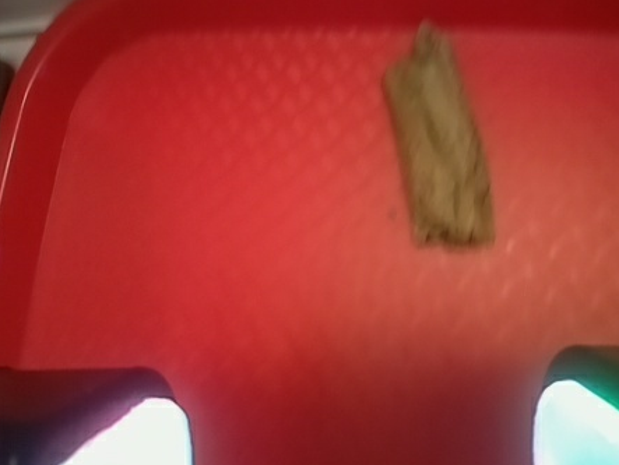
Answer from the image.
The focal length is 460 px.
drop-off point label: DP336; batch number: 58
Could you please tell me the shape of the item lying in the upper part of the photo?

A long, roughly rectangular strip

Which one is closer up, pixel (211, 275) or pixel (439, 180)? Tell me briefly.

Closer: pixel (439, 180)

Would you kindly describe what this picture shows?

A flat, brownish strip lies on a textured red tray, with the dark, bright-tipped fingers of a gripper at the lower corners.

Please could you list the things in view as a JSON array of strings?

["red tray", "flat brownish strip", "two gripper fingers"]

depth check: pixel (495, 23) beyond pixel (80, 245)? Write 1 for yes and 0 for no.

0

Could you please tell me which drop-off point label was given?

The drop-off point label is DP336.

